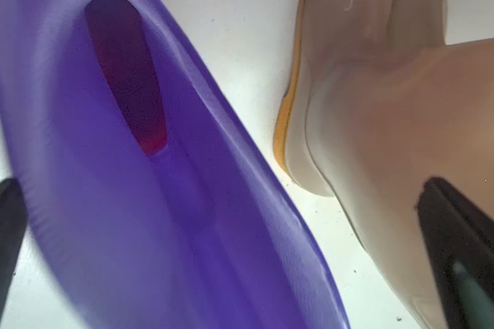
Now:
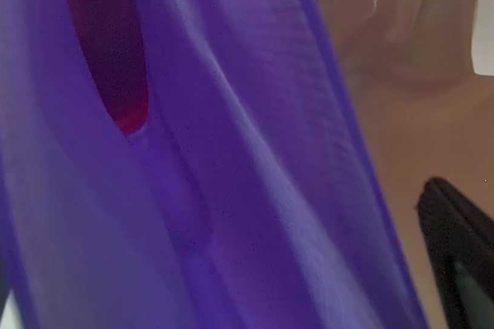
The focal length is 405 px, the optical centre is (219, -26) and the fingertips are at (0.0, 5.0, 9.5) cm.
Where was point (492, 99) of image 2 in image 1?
[438, 65]
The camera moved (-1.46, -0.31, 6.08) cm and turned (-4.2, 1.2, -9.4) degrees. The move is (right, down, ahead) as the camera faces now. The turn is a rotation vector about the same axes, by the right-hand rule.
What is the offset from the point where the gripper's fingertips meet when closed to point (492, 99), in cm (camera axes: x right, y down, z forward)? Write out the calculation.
Same point in image 1: (438, 65)
Lens distortion: small
Corrected for the turn = (438, 65) rotated by (4.2, -1.2, 9.4) degrees = (409, 66)
Disparity in x = 409 - 492 = -83 px
Pixels from centre = 409 - 219 = 190 px
Depth = (focal length × move right - pixels from centre × move ahead) / disparity = (405 × (-1.46) - 190 × 6.08) / (-83) = (-591.3 - 1155.2) / (-83) = -1746.5 / (-83) = 21.0 cm
Right of the camera ≈ 14.1 cm
Down from the camera ≈ 6.1 cm
Offset = (right, down, depth) - fingertips = (14.1, 6.1, 21.0) - (0.0, 5.0, 9.5) = (14.1, 1.1, 11.5) cm
Between the fingers? no
